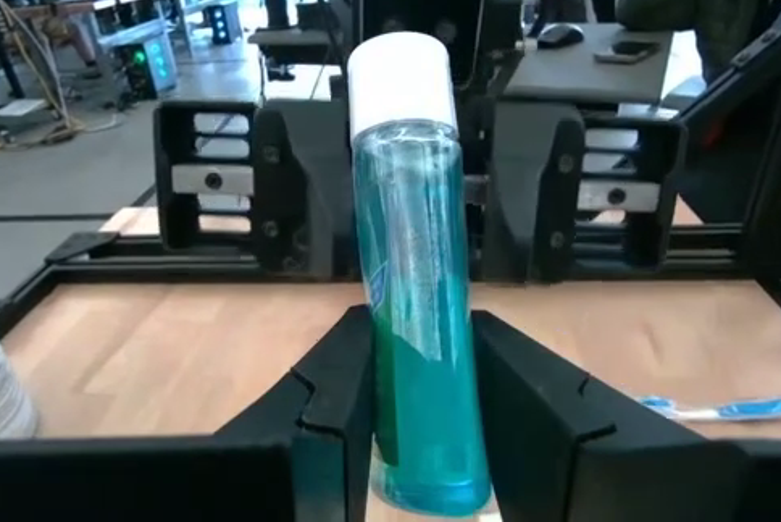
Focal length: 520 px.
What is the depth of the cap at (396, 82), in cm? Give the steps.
Actual span ~ 2.1 cm
Endpoints: (349, 88), (448, 77)
Span in pixels = sqrt((448 - 349)**2 + (88 - 77)**2) = 100 px
Distance = focal length * actual span / span in pixels = 520 * 2.1 / 100 = 10.9 cm
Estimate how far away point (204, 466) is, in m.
0.036
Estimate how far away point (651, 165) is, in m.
0.183
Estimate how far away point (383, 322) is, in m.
0.096
